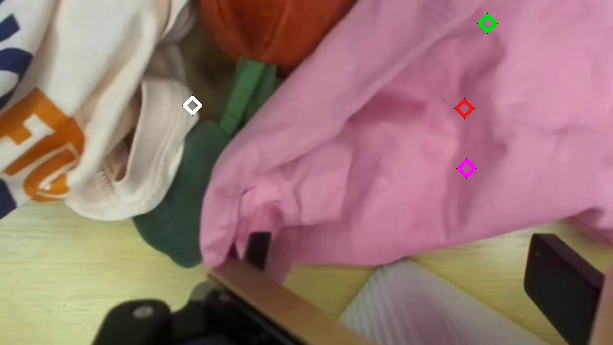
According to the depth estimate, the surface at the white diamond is 23.5 cm from the camera.
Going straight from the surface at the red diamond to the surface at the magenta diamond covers 3.2 cm.
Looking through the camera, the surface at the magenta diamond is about 26.0 cm away.
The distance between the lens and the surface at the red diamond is 25.8 cm.
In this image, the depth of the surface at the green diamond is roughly 24.5 cm.
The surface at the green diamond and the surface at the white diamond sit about 15.5 cm from each other.
